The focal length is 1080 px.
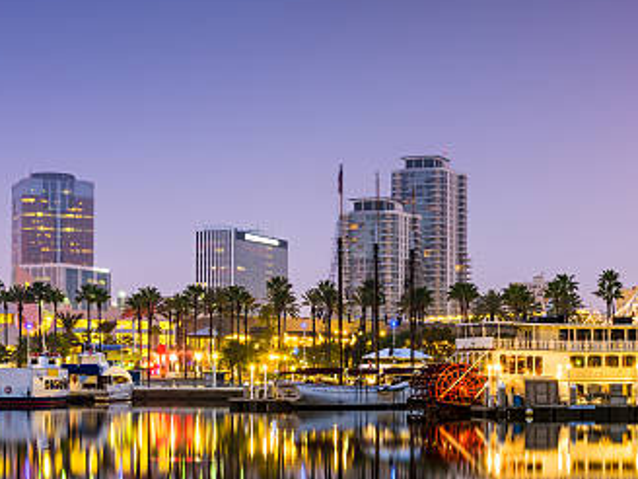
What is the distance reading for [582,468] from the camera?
55.7 metres

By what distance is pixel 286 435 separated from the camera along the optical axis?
256 ft

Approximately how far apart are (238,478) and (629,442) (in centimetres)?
3031

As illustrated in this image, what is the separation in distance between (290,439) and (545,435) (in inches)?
719

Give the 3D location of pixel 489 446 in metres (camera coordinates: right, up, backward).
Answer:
(10.87, -13.25, -68.35)

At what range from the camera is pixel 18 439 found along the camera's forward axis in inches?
2992

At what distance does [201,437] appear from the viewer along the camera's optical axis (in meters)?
76.0

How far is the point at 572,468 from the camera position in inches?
2204

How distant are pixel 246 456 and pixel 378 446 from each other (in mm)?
10947

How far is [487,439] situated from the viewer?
244 feet

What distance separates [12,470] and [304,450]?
711 inches

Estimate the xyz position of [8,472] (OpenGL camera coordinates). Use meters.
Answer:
(-15.95, -11.98, -55.67)

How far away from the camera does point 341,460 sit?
60.7 meters

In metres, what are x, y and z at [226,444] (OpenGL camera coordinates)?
(-5.96, -13.27, -69.53)

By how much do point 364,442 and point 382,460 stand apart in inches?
469

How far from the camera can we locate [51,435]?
79573mm

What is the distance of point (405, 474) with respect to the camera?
177ft
